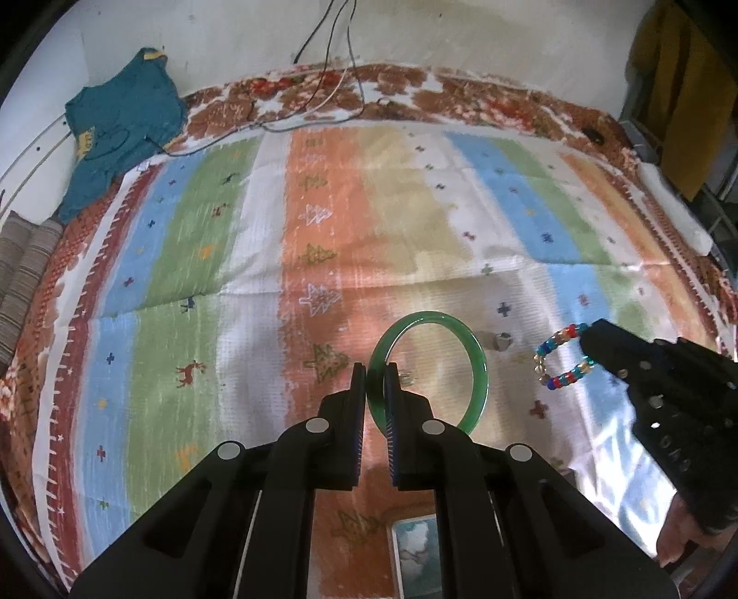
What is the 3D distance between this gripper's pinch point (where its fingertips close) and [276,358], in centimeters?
14.6

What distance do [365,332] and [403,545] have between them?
0.650ft

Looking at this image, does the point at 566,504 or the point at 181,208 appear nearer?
the point at 566,504

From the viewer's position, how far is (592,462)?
18.8cm

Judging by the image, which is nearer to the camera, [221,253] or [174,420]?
[174,420]

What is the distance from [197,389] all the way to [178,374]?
30 mm

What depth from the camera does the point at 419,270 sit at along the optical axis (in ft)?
1.02

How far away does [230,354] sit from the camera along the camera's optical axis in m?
0.24

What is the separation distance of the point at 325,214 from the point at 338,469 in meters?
0.34

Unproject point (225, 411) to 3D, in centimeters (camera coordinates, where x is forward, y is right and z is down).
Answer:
(21.2, -13.0, 9.5)

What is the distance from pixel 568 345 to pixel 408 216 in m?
0.26

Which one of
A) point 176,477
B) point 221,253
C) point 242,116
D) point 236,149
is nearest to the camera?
point 176,477

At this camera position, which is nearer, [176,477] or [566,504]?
[566,504]

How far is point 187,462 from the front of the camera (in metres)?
0.18

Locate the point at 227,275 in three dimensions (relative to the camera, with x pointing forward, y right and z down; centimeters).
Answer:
(28.8, -16.6, -3.2)

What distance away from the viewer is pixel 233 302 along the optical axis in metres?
0.27

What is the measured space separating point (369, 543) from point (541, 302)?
1.008ft

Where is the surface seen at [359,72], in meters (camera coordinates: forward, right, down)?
(0.622, -0.044, -0.677)

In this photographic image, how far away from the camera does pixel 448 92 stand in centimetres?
62.1

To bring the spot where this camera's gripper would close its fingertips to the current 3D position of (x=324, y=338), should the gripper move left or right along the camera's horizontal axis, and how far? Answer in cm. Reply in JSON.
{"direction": "left", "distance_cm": 4.7}

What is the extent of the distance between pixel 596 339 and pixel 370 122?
0.58 meters

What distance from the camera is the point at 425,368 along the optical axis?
0.26 metres

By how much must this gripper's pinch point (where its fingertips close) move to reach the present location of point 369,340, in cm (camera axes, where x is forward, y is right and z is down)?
(13.5, -0.5, -0.1)

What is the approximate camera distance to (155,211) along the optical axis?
1.150 ft

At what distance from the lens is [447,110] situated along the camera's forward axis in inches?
23.42

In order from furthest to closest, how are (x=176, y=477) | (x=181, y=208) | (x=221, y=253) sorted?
(x=181, y=208)
(x=221, y=253)
(x=176, y=477)

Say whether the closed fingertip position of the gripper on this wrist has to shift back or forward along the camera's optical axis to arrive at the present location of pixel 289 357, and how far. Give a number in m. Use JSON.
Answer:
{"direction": "forward", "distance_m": 0.117}
